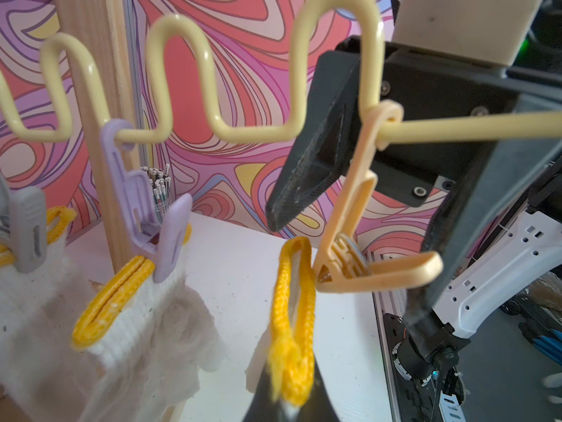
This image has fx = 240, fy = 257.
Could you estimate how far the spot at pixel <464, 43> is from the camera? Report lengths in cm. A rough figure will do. It's roughly 10 cm from the lens.
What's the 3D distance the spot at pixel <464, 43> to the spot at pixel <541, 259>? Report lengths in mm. Close to 353 mm.
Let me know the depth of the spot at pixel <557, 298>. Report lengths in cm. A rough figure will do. I'd estimate 64 cm.
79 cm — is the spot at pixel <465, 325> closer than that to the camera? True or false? True.
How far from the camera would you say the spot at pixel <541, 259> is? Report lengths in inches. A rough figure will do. It's 12 in away.
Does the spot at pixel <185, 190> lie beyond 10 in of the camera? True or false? True.
